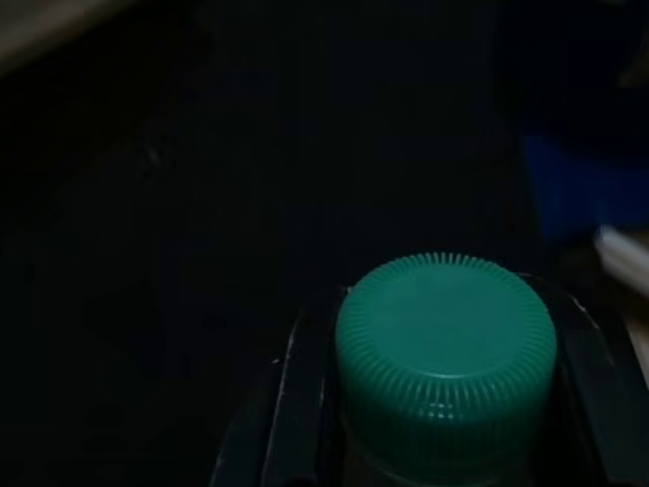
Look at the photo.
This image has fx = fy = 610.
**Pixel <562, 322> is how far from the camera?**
7.9 centimeters

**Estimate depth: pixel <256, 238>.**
88.4 centimeters

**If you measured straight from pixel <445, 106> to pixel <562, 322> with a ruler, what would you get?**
97.5 centimeters

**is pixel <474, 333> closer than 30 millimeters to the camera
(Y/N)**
N

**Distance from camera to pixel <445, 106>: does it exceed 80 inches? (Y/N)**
N

